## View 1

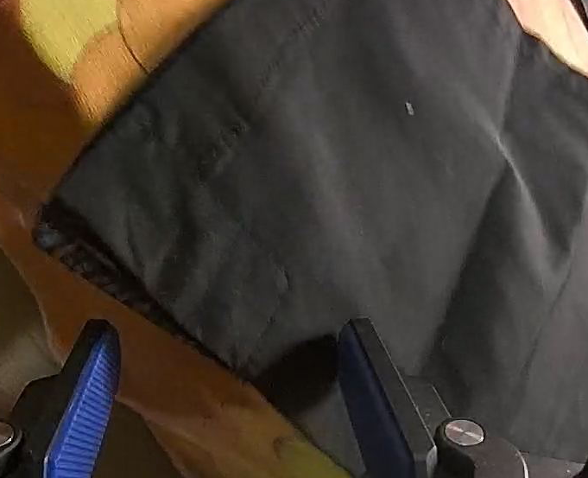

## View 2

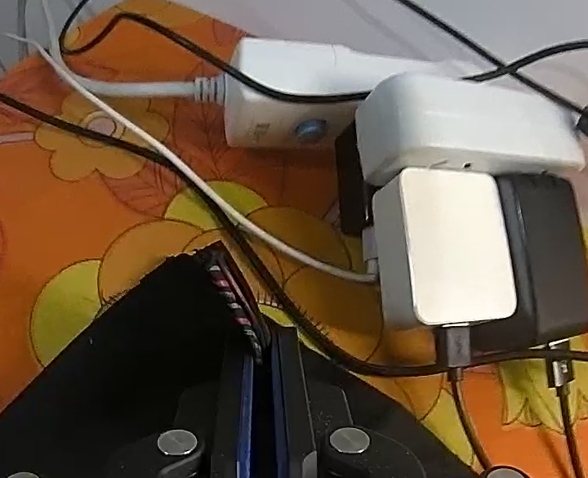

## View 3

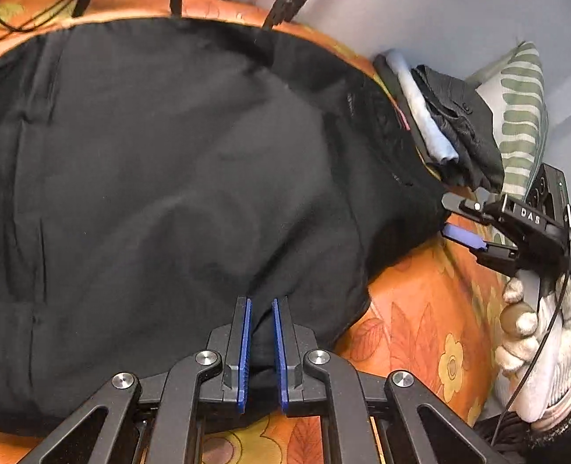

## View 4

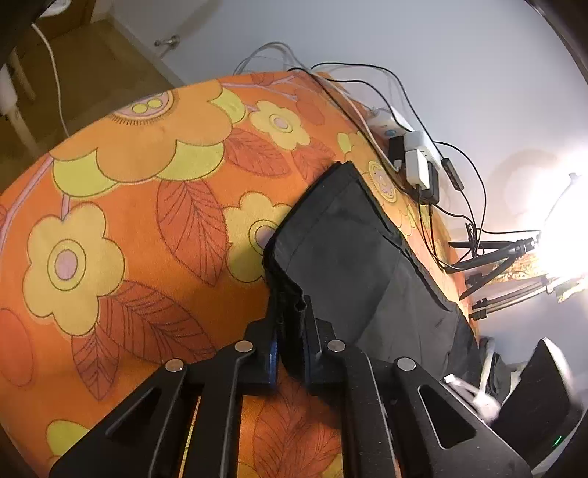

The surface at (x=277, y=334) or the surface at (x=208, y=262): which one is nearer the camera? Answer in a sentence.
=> The surface at (x=277, y=334) is nearer.
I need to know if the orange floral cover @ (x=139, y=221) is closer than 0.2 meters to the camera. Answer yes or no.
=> yes
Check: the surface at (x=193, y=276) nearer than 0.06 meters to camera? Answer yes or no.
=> no
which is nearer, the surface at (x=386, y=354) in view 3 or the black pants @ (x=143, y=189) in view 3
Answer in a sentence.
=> The black pants @ (x=143, y=189) in view 3 is nearer the lens.
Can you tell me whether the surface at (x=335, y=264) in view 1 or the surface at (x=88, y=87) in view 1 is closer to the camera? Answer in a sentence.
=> That's the surface at (x=88, y=87) in view 1.
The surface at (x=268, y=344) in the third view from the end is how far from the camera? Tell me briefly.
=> Depth: 0.114 meters.
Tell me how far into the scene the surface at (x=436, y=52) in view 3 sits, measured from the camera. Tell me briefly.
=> Estimated at 0.447 meters.
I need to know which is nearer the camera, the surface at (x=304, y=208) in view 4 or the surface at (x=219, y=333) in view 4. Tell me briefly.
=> Closer: the surface at (x=219, y=333) in view 4
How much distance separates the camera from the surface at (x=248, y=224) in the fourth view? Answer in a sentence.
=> I'd estimate 0.142 meters.
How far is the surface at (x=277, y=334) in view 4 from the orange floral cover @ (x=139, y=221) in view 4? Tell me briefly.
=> Approximately 0.093 meters.
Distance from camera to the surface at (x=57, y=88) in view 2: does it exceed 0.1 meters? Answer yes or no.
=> yes
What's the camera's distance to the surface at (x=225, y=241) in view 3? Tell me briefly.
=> 0.135 meters or so.
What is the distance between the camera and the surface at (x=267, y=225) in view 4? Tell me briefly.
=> About 0.150 meters from the camera.
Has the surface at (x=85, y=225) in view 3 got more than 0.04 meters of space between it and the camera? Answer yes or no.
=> yes
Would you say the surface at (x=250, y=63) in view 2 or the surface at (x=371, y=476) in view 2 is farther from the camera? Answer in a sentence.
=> I'd go with the surface at (x=250, y=63) in view 2.
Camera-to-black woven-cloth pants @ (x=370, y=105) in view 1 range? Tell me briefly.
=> About 0.148 meters.
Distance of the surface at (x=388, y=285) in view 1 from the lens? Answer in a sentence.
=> It's roughly 0.142 meters from the lens.
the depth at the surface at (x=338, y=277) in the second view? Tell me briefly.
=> 0.200 meters or so.
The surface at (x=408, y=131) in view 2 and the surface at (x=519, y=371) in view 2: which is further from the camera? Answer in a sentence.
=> My answer is the surface at (x=519, y=371) in view 2.
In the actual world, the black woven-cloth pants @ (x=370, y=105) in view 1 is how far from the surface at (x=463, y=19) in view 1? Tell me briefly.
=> About 0.076 meters, straight-line.
